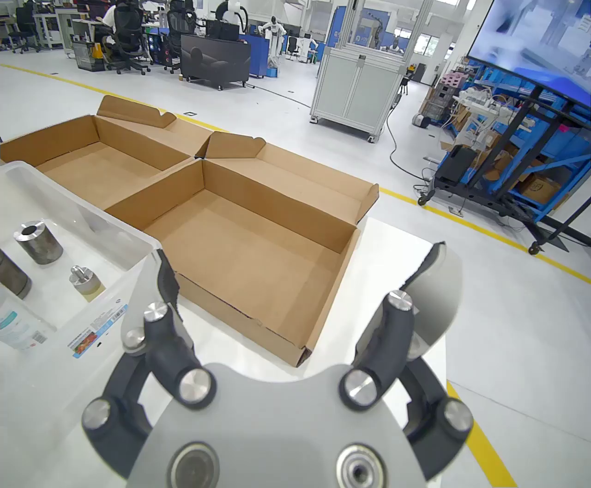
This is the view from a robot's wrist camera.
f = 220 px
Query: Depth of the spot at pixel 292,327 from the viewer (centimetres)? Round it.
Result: 30
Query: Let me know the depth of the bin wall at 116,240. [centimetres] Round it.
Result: 27
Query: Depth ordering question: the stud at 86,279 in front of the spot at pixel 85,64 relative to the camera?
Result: Yes
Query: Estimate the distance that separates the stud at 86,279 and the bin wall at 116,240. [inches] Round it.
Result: 2
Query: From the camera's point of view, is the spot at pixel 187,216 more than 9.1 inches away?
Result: Yes
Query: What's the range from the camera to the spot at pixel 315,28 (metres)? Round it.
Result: 5.65
